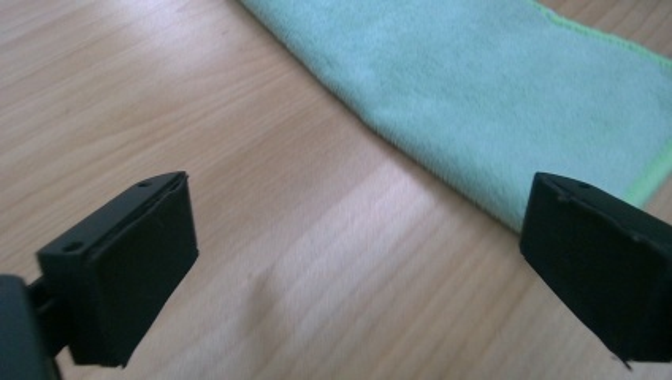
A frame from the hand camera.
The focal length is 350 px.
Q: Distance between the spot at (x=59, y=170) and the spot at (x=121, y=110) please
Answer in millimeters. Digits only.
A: 40
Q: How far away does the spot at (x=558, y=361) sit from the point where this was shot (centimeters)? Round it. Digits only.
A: 12
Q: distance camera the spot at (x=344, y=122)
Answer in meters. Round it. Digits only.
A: 0.16
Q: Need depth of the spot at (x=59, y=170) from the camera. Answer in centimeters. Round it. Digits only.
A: 16
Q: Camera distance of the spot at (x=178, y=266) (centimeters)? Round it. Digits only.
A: 8
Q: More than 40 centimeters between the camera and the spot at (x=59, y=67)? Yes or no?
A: No
